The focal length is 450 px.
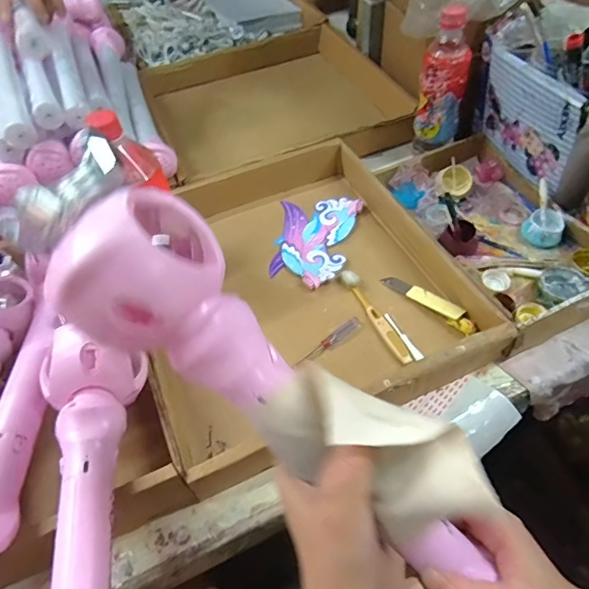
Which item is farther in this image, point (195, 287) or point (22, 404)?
point (22, 404)

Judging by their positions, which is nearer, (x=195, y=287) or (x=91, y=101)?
(x=195, y=287)

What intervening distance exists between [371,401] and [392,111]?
637 mm

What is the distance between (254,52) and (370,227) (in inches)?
19.27

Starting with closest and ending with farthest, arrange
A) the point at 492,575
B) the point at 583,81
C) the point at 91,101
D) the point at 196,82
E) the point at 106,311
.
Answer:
the point at 106,311 < the point at 492,575 < the point at 583,81 < the point at 91,101 < the point at 196,82

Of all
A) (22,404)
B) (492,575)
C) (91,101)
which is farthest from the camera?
(91,101)

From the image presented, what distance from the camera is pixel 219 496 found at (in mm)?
419

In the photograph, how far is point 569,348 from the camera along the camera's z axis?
484 millimetres

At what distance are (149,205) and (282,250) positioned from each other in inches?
14.47

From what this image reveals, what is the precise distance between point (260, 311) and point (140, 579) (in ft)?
0.942

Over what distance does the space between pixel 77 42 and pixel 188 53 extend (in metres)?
0.200

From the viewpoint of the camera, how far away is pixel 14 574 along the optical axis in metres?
0.378

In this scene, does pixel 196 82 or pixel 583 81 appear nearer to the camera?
pixel 583 81

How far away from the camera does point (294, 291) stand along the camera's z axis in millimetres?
556

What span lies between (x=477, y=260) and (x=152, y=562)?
471mm

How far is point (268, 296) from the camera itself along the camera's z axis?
0.553 meters

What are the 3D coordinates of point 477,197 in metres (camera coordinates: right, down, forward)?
(0.253, -0.135, 0.625)

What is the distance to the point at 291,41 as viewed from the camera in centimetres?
88.6

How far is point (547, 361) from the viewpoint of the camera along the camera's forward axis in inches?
18.73

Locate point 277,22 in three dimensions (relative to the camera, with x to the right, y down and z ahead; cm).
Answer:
(-3.7, -58.4, 96.8)

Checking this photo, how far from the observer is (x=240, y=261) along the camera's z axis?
0.587 meters

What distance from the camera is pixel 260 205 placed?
655 millimetres

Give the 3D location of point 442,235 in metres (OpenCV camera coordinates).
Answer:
(0.188, -0.075, 0.574)
